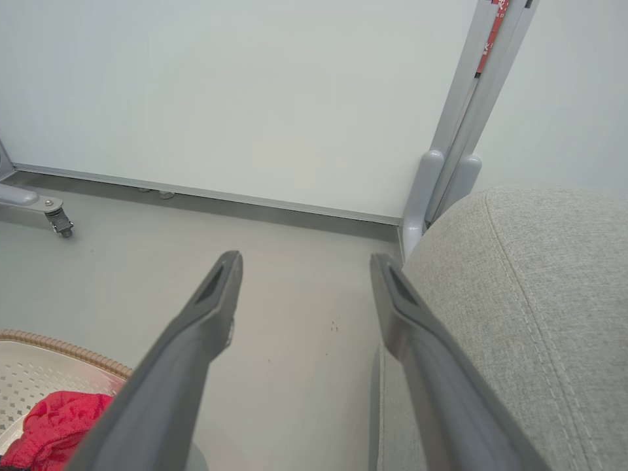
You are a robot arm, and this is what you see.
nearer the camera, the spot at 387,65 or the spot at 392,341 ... spot at 392,341
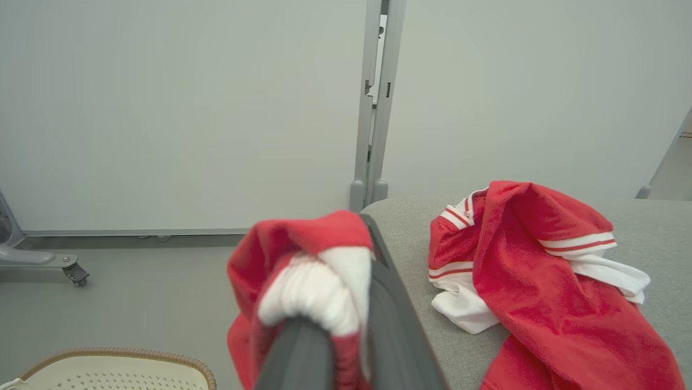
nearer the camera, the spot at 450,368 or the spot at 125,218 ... spot at 450,368
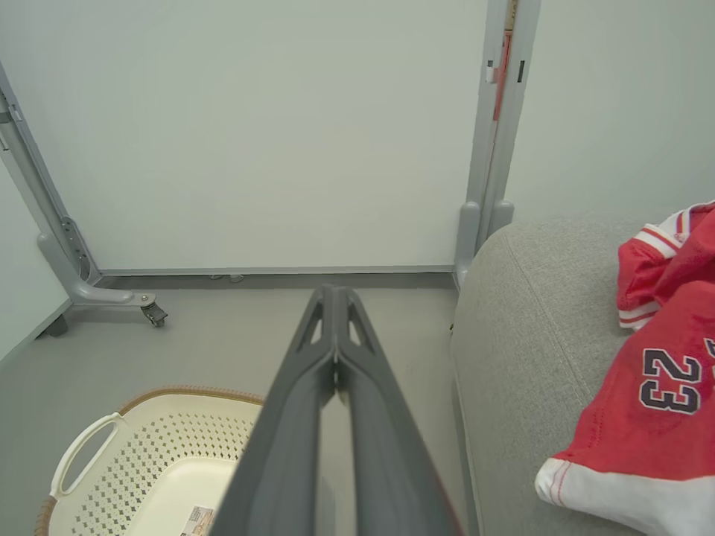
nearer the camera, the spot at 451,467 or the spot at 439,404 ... spot at 451,467
